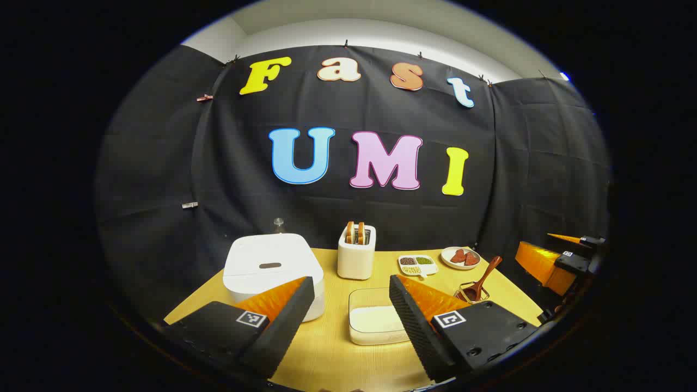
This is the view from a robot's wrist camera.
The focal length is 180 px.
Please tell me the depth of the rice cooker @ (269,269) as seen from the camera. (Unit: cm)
32.1 centimeters.
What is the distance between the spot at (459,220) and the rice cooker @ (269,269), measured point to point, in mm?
889 millimeters
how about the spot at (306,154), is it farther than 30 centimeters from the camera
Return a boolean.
true
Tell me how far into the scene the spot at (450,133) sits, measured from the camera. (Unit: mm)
719 millimeters from the camera.
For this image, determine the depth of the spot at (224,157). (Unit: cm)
I'd say 70.3 centimeters.
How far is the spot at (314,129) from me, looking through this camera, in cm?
About 74.3 centimeters.
